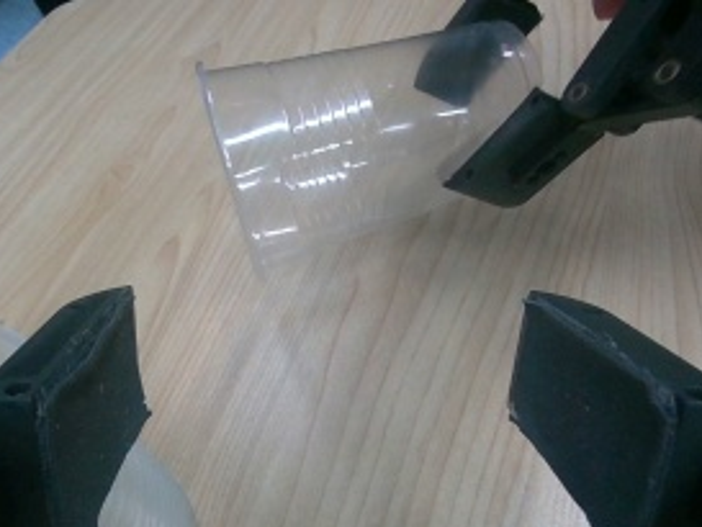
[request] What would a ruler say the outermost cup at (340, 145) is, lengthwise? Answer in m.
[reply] 0.097 meters.
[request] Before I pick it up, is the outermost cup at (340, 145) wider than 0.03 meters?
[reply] Yes.
